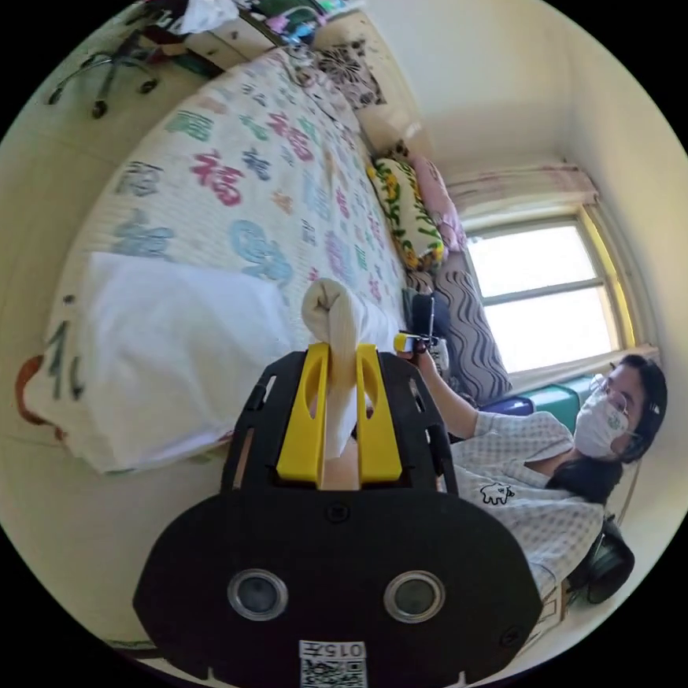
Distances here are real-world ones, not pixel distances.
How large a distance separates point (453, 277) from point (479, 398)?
108.8 centimetres

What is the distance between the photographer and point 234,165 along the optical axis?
13.31 inches

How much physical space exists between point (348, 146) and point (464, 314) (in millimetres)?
1598

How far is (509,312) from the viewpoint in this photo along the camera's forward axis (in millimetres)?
2001

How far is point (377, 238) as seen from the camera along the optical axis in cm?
121.6

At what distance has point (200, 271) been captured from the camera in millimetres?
275

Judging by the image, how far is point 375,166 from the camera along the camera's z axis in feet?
5.238

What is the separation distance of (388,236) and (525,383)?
1.710 meters

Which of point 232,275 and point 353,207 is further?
point 353,207

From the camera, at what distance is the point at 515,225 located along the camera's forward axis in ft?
6.370

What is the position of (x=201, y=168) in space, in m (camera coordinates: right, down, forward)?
(-0.257, -0.314, 0.267)

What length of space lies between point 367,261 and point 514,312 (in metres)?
2.026

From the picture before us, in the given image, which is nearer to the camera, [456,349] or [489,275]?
[456,349]

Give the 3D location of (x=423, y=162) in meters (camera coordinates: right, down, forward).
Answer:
(0.803, -1.800, 1.669)

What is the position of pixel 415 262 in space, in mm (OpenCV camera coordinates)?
(642, -728, 1847)

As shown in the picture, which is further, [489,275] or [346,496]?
[489,275]

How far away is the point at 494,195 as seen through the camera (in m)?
1.793

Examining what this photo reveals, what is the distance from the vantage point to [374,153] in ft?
5.851

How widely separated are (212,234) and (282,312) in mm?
197

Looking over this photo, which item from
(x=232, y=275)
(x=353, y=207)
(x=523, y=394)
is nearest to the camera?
(x=232, y=275)

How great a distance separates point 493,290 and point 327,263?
2291 millimetres

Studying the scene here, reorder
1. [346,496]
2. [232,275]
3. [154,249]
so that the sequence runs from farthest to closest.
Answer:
[232,275] → [154,249] → [346,496]

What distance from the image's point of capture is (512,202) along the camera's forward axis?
1.712m
